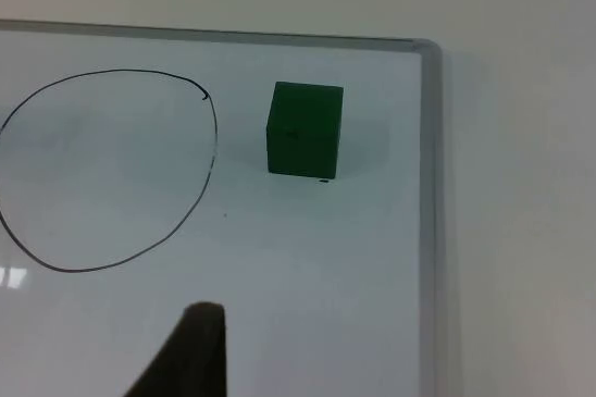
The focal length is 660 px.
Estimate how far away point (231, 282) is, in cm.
43.3
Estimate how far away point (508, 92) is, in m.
0.54
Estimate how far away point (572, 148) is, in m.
0.49
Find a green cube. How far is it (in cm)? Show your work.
Pixel: (306, 131)
Opposite edges: (299, 175), (307, 84)
Size in the image = sqrt((307 - 299)**2 + (175 - 84)**2) = 91 px
Actual size ~ 6.6 cm
Depth = focal length * actual size / size in the image = 660 * 6.6 / 91 = 47.9 cm
